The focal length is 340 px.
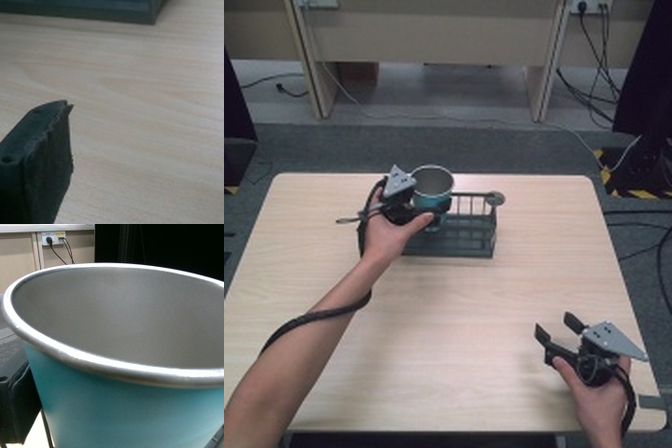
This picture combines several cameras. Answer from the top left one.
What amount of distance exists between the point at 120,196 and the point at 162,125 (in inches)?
2.06

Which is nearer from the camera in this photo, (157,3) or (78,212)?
(78,212)

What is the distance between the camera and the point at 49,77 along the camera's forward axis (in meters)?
0.26

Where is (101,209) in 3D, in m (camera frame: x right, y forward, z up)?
(-0.004, 0.159, -0.045)

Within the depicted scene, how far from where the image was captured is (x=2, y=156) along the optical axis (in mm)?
70

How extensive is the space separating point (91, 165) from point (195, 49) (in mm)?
127

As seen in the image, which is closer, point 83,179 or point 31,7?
point 83,179

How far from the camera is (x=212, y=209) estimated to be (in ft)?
0.48

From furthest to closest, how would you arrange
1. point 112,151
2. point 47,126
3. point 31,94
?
point 31,94
point 112,151
point 47,126

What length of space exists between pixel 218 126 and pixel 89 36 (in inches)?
6.08

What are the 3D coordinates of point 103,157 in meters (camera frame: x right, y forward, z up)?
(-0.004, 0.184, -0.025)

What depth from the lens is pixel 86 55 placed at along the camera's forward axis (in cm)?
27.3

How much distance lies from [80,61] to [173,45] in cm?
7.4

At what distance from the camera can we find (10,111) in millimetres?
232

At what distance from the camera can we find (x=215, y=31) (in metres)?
0.26

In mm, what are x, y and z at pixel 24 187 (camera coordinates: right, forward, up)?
(-17, 69, -15)

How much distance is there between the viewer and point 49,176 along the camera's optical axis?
0.08 meters

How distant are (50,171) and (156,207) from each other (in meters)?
0.09

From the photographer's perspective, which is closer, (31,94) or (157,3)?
(31,94)

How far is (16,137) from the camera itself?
0.255ft

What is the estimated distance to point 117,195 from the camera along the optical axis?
0.16 meters

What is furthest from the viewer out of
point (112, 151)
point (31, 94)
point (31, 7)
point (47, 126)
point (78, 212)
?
point (31, 7)

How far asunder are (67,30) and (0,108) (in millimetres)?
111
